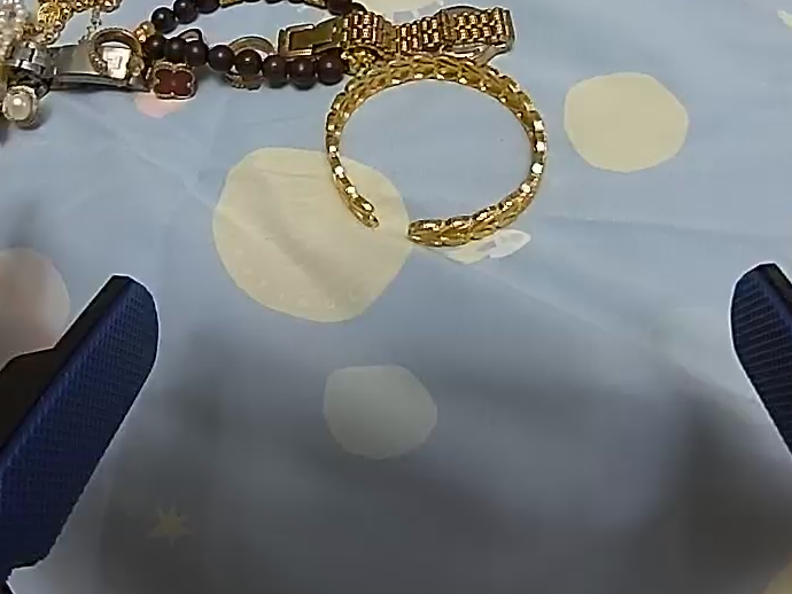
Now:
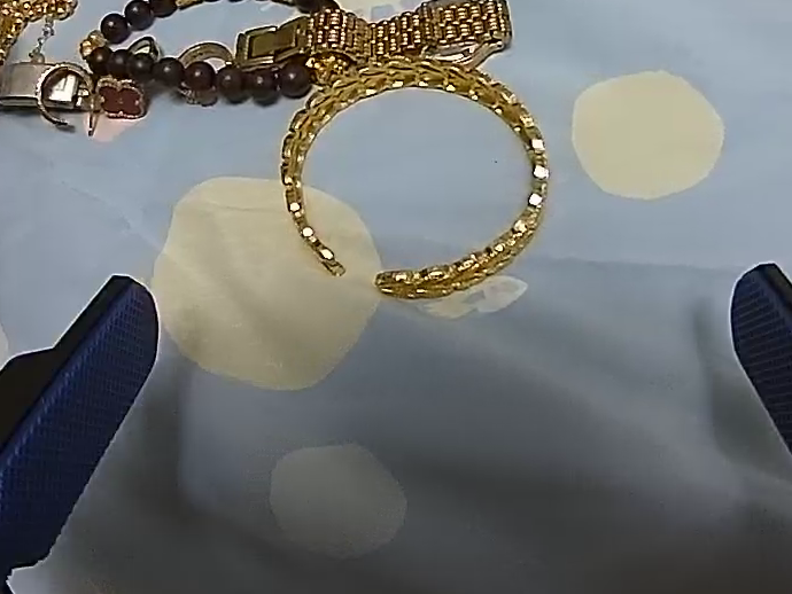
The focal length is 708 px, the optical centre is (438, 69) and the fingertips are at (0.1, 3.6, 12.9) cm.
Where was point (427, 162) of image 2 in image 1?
[446, 138]
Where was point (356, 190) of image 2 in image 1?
[386, 161]
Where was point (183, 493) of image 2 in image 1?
[239, 413]
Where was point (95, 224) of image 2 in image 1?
[155, 186]
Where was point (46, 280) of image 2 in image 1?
[107, 235]
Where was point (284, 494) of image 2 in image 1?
[334, 405]
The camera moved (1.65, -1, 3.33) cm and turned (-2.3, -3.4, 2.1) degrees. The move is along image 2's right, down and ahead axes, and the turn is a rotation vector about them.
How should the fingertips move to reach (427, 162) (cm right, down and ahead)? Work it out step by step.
In image 1: (446, 138)
Lens distortion: small
Corrected for the turn = (446, 138) rotated by (2.3, 3.4, -2.1) degrees = (490, 108)
Shift in x = 490 - 427 = 63 px
Pixels from centre = 490 - 438 = 52 px
Depth = (focal length * move right - pixels from centre * move ahead) / shift = (708 * 1.65 - 52 * 3.33) / 63 = (1168.2 - 173.16) / 63 = 995.04 / 63 = 15.8 cm
Right of the camera = (x - centre x) * depth / focal length = (427 - 438) * 15.8 / 708 = -0.2 cm
Down from the camera = (y - centre y) * depth / focal length = (162 - 69) * 15.8 / 708 = 2.1 cm
From the fingertips = (right, down, depth) - fingertips = (-0.2, 2.1, 15.8) - (0.1, 3.6, 12.9) = (-0.3, -1.5, 2.9) cm
Between the fingers? no
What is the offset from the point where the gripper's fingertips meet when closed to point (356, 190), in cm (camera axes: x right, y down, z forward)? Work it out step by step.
In image 1: (386, 161)
Lens distortion: small
Corrected for the turn = (386, 161) rotated by (2.3, 3.4, -2.1) degrees = (431, 133)
Shift in x = 431 - 356 = 75 px
Pixels from centre = 431 - 438 = -7 px
Depth = (focal length * move right - pixels from centre * move ahead) / shift = (708 * 1.65 - (-7) * 3.33) / 75 = (1168.2 - (-23.31)) / 75 = 1191.51 / 75 = 15.9 cm
Right of the camera = (x - centre x) * depth / focal length = (356 - 438) * 15.9 / 708 = -1.8 cm
Down from the camera = (y - centre y) * depth / focal length = (190 - 69) * 15.9 / 708 = 2.7 cm
From the fingertips = (right, down, depth) - fingertips = (-1.8, 2.7, 15.9) - (0.1, 3.6, 12.9) = (-1.9, -0.9, 3.0) cm
Between the fingers? no
